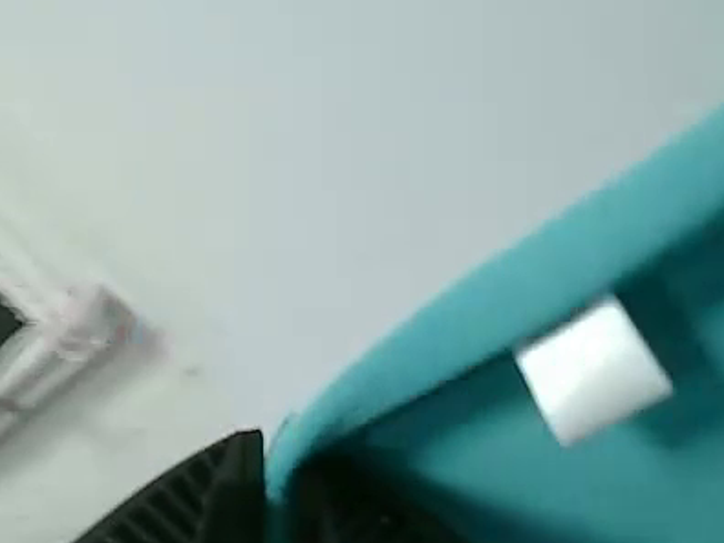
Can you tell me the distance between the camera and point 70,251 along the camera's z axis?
565 millimetres

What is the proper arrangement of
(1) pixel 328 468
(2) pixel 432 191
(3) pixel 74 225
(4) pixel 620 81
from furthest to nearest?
(3) pixel 74 225 → (2) pixel 432 191 → (4) pixel 620 81 → (1) pixel 328 468

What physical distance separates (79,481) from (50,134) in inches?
11.51

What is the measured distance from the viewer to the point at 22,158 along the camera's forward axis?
21.34 inches

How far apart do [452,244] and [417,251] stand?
22 mm

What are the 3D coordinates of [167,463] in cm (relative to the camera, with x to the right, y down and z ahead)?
(-15.2, 14.9, 63.0)

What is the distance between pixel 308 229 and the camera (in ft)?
1.71

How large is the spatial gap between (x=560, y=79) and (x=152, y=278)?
0.29 metres

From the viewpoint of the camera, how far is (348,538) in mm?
105

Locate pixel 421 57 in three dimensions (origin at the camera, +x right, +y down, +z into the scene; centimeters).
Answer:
(3.3, -11.8, 46.5)

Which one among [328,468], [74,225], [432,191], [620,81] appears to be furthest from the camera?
[74,225]

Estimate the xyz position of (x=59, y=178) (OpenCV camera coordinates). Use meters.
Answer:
(-0.201, -0.062, 0.542)

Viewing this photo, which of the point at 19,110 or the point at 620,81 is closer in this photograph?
the point at 620,81

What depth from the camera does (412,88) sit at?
472 millimetres

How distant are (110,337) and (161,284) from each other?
6.0cm

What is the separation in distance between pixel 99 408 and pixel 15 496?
143 millimetres

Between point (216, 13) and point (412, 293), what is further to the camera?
point (412, 293)

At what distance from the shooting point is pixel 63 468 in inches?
25.86

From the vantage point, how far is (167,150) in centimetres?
51.8

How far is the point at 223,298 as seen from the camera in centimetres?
55.4

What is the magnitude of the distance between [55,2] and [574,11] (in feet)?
0.98

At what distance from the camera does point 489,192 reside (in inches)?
19.16

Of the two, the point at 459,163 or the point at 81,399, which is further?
the point at 81,399
